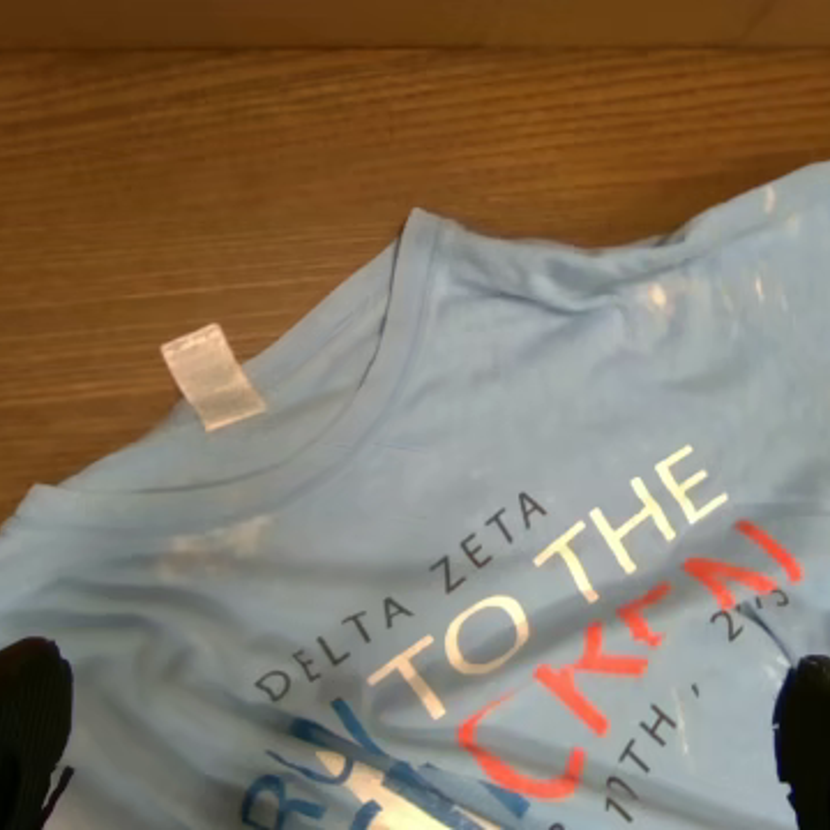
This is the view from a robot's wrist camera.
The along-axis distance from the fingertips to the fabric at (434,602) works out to 0.18 m.
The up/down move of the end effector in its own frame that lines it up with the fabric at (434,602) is 0.14 m down.
